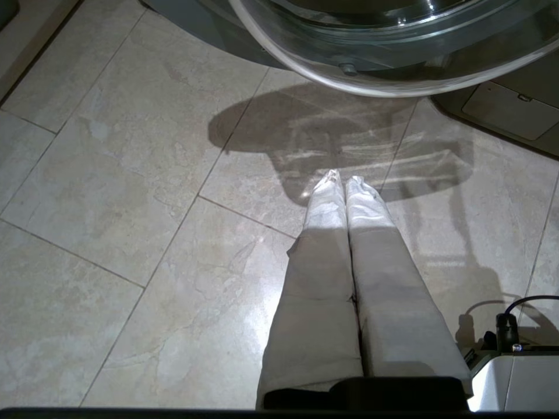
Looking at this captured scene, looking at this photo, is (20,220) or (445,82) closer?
(445,82)

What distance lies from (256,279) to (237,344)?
0.122 m

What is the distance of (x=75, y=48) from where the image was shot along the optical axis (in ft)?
2.926

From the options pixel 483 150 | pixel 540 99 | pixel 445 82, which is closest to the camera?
pixel 445 82

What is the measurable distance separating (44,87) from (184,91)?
11.94 inches

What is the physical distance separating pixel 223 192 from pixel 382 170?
0.330 meters

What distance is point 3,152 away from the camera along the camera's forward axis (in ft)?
2.721

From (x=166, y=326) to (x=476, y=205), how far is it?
0.647m

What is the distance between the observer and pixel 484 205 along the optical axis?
74.6cm

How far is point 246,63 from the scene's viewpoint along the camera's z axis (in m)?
0.868

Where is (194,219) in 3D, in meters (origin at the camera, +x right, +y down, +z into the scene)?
(-0.166, 0.020, 0.769)

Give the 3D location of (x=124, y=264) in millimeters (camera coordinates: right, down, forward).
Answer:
(-294, 105, 750)

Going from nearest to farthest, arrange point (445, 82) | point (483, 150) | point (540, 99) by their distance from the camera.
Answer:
point (445, 82), point (540, 99), point (483, 150)

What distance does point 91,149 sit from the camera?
0.821 meters

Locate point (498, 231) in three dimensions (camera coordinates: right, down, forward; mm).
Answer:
(439, 43, 729)

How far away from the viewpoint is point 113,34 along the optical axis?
0.898 metres

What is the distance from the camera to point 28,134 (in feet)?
2.749

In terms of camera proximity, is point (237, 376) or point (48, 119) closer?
point (237, 376)

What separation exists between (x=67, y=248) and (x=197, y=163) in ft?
0.974

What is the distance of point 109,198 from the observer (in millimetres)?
789

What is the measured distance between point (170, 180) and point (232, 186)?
126mm

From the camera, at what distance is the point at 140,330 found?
2.341 feet

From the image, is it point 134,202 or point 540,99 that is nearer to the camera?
point 540,99
